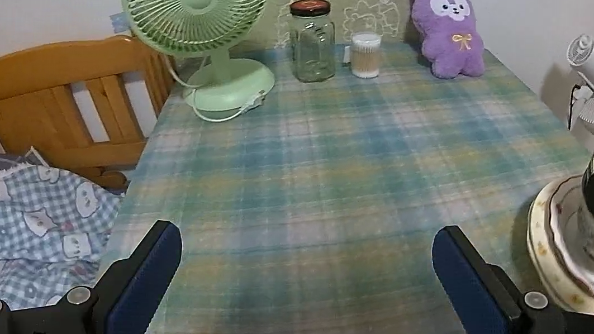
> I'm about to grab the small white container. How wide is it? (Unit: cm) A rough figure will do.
My estimate is 7cm.
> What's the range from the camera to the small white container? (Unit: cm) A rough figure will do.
Depth: 60cm.
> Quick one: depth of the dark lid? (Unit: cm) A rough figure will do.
Roughly 55cm.
